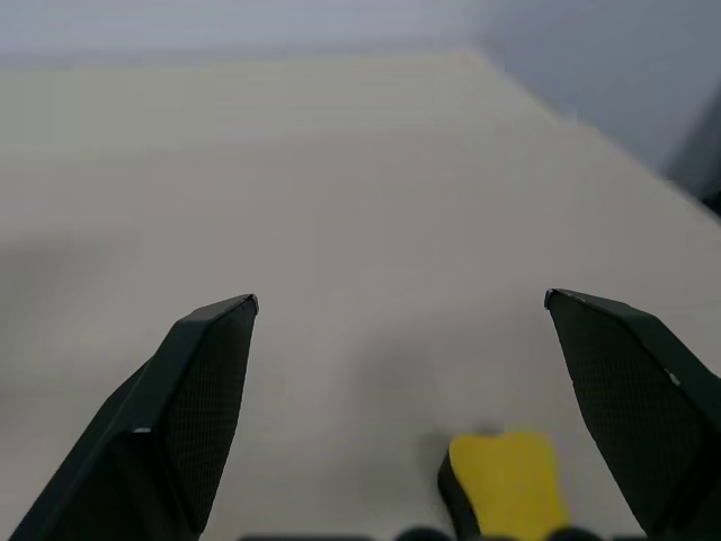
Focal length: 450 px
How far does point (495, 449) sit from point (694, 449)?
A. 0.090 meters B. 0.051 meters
A.
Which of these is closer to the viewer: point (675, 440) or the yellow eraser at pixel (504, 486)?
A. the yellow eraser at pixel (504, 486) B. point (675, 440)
B.
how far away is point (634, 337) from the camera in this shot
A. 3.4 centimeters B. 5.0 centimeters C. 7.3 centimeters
C.
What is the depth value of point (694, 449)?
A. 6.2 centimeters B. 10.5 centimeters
A.
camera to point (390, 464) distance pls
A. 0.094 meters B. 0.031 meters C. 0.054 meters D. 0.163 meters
D.
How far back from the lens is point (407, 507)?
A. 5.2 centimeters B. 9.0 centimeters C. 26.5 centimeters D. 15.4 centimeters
D.
